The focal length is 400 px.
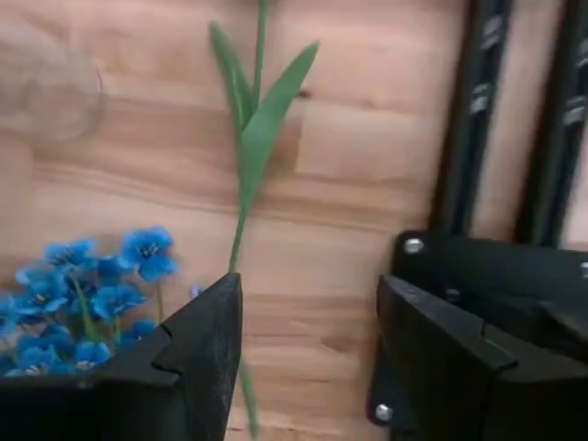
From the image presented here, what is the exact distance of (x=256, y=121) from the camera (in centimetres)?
22.1

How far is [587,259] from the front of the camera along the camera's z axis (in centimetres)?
23.6

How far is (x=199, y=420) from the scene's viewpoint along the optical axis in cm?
6.8

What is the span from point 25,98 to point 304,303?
22.2 centimetres

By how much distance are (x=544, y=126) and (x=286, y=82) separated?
15.8 centimetres

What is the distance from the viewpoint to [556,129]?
0.237 m

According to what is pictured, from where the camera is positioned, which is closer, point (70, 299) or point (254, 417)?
point (70, 299)

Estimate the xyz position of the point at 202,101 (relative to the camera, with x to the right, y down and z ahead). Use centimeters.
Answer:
(-5.7, -7.4, 24.4)

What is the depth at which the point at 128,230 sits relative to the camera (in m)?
0.255

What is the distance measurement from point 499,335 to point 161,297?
22.9 cm

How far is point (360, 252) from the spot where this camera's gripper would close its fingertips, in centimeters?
15.2

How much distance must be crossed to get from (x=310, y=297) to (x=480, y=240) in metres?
0.109

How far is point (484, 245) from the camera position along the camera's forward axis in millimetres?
236

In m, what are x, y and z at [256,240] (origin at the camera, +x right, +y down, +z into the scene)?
(-0.024, 0.013, 0.256)

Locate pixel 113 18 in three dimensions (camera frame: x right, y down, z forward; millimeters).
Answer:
(-111, -123, 237)

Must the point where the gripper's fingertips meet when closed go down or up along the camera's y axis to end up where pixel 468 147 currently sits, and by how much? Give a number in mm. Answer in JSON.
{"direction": "up", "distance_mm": 61}

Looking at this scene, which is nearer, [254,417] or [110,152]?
[110,152]

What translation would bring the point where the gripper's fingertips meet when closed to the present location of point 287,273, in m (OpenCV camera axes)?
(-0.011, 0.016, 0.149)

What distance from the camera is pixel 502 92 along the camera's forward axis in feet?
0.795

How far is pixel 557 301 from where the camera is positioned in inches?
9.24

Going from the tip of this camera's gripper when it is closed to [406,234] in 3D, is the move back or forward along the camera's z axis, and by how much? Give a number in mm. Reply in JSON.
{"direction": "forward", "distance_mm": 131}

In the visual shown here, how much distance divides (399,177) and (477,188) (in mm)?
45

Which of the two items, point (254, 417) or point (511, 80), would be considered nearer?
point (511, 80)

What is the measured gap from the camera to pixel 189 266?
25.8 centimetres

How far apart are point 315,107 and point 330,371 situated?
0.570 feet
